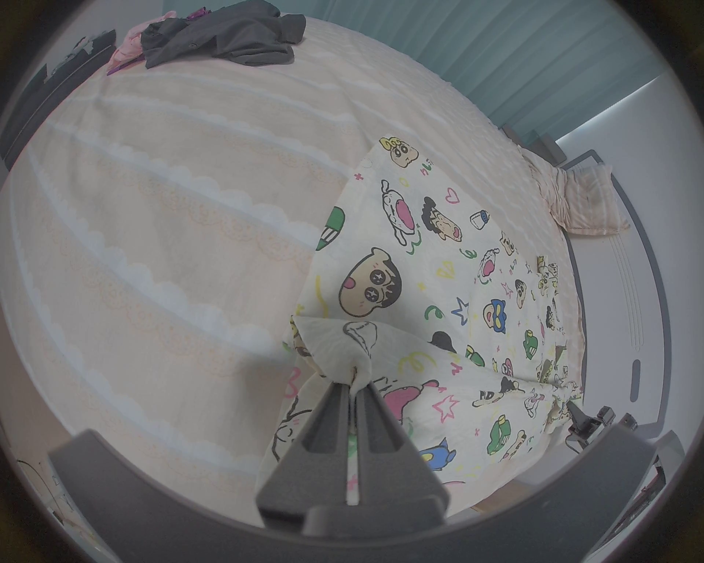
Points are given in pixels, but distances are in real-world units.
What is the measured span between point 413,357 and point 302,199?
13.4 centimetres

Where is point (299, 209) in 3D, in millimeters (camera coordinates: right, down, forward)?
(-37, -52, 130)

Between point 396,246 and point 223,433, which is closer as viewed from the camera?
point 223,433

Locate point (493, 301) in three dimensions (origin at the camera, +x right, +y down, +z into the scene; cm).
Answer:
(16.8, 2.3, 19.1)

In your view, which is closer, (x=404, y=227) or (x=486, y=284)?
(x=404, y=227)

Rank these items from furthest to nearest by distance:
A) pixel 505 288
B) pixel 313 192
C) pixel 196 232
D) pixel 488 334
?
pixel 505 288 > pixel 488 334 > pixel 313 192 > pixel 196 232

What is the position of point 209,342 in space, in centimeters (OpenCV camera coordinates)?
(-8.0, 3.4, 8.9)

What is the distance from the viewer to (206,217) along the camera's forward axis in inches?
4.11

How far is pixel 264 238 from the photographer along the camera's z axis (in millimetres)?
116

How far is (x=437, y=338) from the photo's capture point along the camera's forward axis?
0.128m

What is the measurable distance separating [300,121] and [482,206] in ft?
0.895

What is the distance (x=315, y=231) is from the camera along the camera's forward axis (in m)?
0.130

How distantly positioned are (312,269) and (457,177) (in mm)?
257

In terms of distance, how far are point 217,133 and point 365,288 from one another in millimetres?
190

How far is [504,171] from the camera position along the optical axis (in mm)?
376

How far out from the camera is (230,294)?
0.100 metres

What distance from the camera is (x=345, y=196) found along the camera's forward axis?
0.464 feet

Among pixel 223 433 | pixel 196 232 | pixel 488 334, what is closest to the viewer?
pixel 223 433

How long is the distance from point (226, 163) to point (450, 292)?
8.46 inches

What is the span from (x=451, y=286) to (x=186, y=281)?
20.0cm

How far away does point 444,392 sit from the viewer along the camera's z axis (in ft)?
0.378

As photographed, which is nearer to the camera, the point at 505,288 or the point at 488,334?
the point at 488,334

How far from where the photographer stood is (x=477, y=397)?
0.403 ft
